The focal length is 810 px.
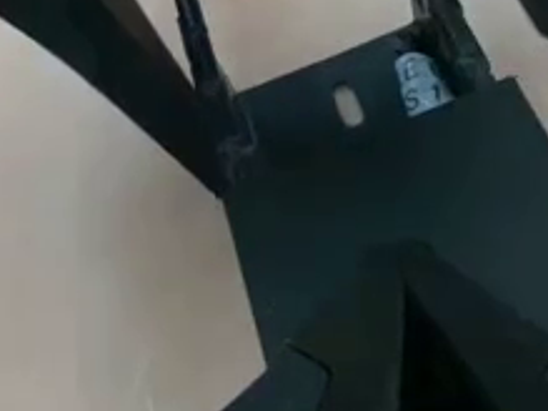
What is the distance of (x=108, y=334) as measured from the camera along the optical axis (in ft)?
0.654

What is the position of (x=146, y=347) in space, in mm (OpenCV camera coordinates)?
(-29, 32, 194)

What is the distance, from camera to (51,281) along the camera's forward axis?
213 millimetres

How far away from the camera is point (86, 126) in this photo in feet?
0.763

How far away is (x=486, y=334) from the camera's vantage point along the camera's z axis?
0.252ft

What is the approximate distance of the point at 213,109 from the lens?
0.570 ft

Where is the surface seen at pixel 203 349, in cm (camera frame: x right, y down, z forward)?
(-1.5, 3.2, 18.7)

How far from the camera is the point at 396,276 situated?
0.092m

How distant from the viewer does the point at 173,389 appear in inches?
7.30

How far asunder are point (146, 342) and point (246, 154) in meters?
0.052

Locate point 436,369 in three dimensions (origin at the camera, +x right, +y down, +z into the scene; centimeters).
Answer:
(1.6, 1.6, 8.3)

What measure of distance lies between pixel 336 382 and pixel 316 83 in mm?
124

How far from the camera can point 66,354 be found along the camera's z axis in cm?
20.1

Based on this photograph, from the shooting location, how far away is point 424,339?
0.085m

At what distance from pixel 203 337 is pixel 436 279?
0.105 meters
